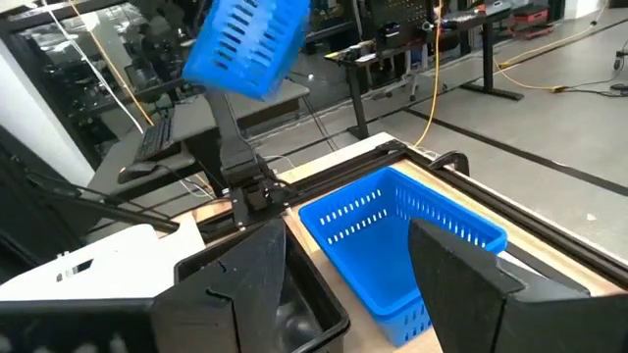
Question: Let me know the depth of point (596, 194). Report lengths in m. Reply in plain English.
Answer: The z-distance from the camera to point (596, 194) is 1.797 m.

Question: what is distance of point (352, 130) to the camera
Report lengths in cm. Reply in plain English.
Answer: The depth of point (352, 130) is 343.4 cm.

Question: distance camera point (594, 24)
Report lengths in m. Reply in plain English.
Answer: The z-distance from the camera to point (594, 24) is 4.364 m.

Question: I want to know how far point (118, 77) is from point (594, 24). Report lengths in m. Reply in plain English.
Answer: The distance of point (118, 77) from point (594, 24) is about 6.210 m.

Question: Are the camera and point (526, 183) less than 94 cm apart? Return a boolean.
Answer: False

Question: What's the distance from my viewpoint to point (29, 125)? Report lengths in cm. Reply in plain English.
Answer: Relative to the camera, point (29, 125) sits at a depth of 296.7 cm.

